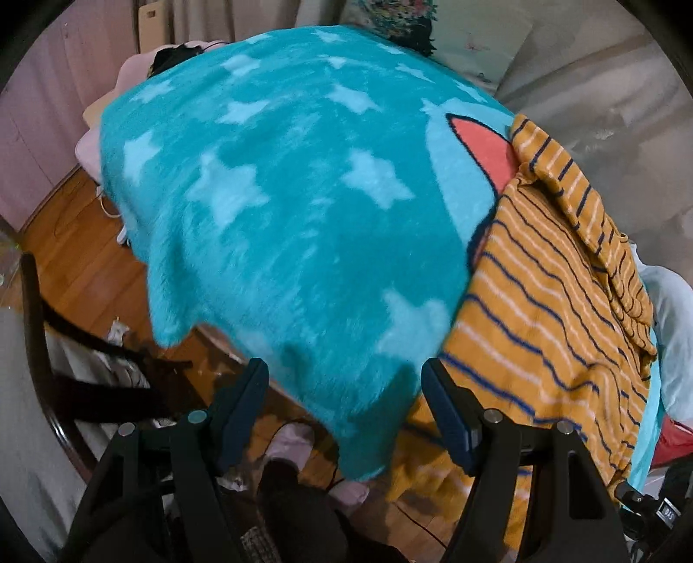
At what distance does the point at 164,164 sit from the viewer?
0.151m

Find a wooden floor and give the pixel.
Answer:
[74, 242]

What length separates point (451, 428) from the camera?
0.251 ft

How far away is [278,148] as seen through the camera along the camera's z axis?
0.171m

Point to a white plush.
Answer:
(671,328)

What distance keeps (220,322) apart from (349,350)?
4.52 inches

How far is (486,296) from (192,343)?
0.915 m

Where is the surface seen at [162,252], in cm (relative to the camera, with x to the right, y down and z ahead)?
(-11.9, -2.5, 14.4)

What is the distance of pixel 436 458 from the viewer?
0.120m

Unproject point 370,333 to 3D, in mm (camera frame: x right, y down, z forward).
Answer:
(14, 23, 140)

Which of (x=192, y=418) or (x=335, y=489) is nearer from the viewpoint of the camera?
(x=192, y=418)

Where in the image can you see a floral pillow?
(455,30)

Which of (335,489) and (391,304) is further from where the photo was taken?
(335,489)

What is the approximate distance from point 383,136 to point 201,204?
15.8cm

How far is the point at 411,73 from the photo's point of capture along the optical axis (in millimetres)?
275

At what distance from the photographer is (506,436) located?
0.202 feet

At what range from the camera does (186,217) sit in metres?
0.141

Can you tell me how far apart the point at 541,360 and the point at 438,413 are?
4.56 inches

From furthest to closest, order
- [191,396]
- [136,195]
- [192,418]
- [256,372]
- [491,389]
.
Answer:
[191,396] > [136,195] > [491,389] > [256,372] > [192,418]

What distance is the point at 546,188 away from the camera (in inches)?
9.17

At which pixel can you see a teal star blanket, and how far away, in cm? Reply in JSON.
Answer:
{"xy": [281, 207], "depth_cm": 15.4}
